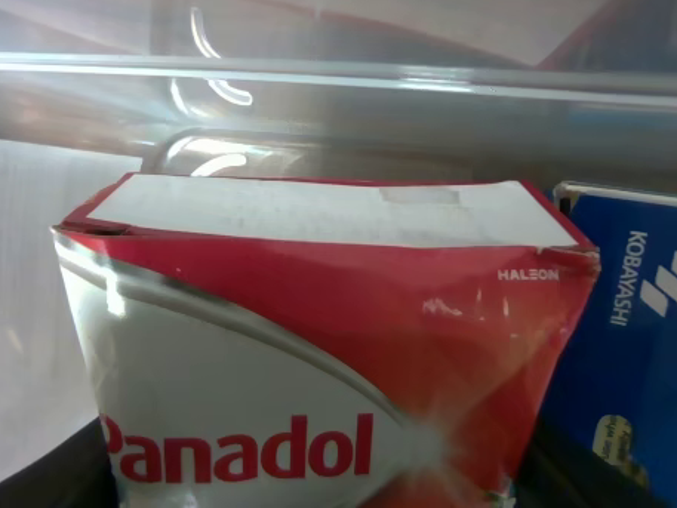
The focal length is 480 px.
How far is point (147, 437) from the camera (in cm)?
6.1
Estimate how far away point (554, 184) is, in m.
0.11
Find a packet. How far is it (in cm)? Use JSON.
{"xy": [326, 323], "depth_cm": 5.9}
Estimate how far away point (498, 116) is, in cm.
11.6
